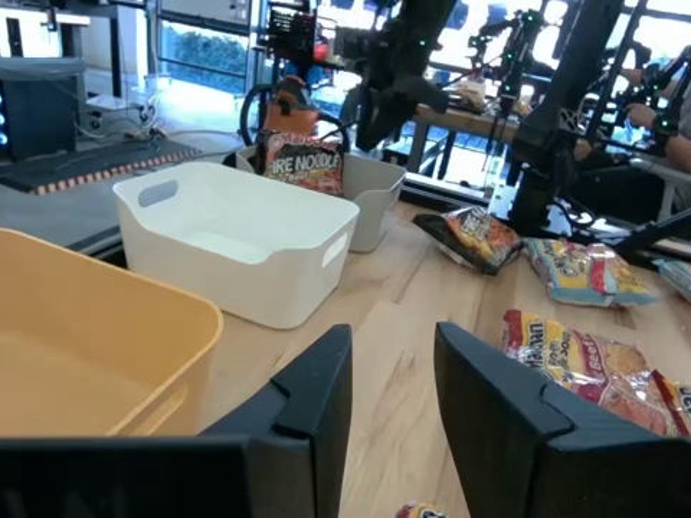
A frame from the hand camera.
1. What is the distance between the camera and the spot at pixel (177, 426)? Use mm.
246
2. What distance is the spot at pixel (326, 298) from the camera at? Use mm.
458
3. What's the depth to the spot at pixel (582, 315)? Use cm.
51.2
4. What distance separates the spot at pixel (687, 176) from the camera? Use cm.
186.8
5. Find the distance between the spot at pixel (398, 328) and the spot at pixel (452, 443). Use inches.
13.5
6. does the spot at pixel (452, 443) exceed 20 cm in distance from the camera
no
